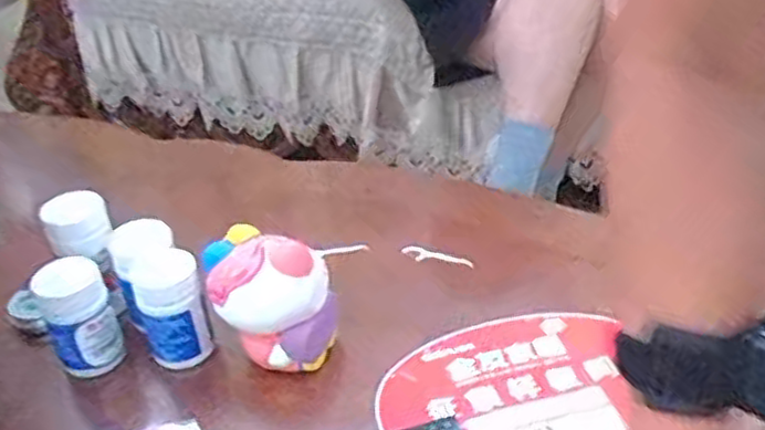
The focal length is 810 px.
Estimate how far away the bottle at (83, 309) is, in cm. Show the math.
Opposite edges: (56, 259), (103, 375)
True span ≈ 10.3 cm
Span in pixels = sqrt((103 - 56)^2 + (375 - 259)^2) = 125 px
Distance = focal length * true span / span in pixels = 810 * 10.3 / 125 = 66.7 cm
